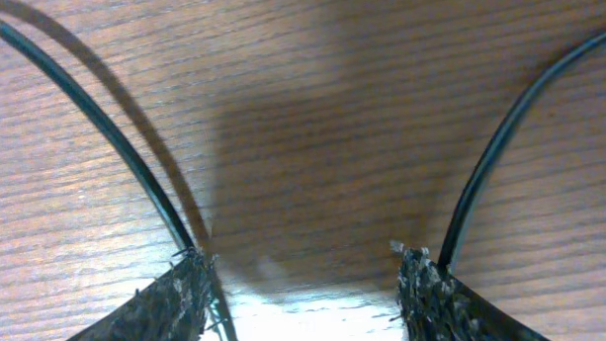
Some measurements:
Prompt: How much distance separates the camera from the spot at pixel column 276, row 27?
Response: 0.098 m

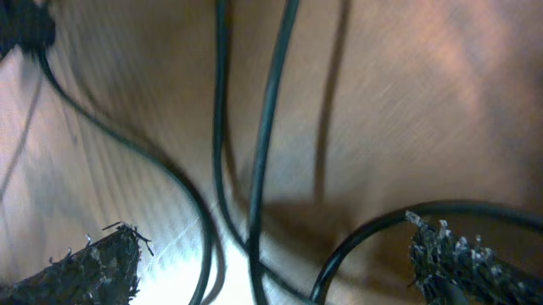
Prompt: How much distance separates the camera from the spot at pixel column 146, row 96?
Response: 0.149 m

